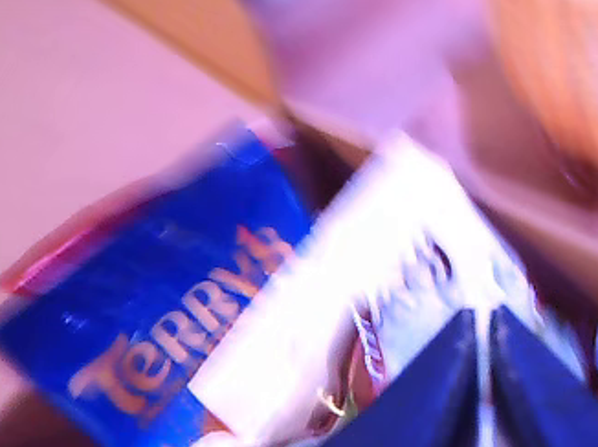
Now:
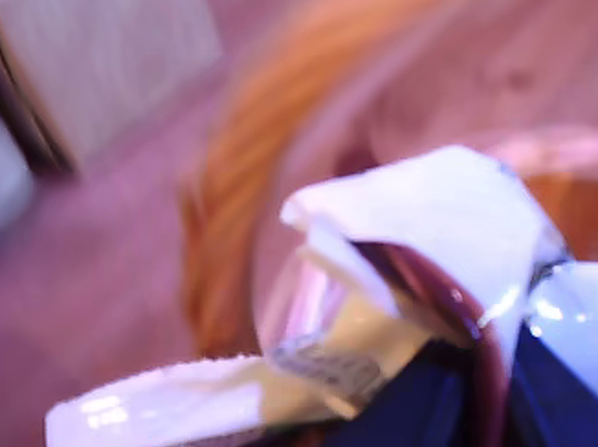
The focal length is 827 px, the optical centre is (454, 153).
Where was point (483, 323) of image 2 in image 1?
moved
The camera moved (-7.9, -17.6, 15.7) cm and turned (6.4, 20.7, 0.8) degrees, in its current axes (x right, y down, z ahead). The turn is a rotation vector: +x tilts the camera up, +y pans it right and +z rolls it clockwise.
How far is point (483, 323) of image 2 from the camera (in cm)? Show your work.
Match in image 1: it moved, so can't triangulate
Depth by eye ≈ 10.7 cm
